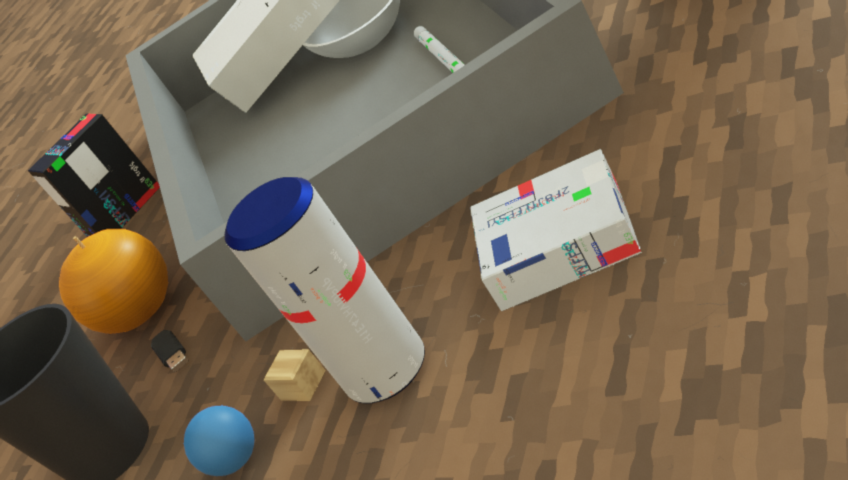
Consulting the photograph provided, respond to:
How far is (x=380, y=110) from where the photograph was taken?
0.863 metres

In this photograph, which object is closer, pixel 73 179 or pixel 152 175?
pixel 73 179

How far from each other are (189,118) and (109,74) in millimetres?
252

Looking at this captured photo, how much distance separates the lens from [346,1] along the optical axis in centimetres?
99.3

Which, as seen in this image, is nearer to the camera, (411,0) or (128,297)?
(128,297)

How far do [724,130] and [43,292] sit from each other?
1.884ft

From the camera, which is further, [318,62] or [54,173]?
[318,62]

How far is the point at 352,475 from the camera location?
588mm

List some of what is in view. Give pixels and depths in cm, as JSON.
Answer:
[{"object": "box", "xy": [95, 176], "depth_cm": 91.2}, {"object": "bowl", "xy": [350, 21], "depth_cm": 99.2}]

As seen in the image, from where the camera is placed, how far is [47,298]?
90.6 centimetres

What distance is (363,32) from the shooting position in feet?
2.999

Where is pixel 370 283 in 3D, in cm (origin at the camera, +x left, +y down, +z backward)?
(2.9, 2.3, -58.8)

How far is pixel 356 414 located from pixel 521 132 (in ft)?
0.719

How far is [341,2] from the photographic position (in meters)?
0.993

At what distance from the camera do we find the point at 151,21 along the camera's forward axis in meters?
1.294

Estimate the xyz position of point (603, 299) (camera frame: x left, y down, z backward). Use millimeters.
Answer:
(-97, 32, -595)

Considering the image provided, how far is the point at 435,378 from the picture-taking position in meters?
0.613

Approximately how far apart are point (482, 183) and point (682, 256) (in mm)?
175
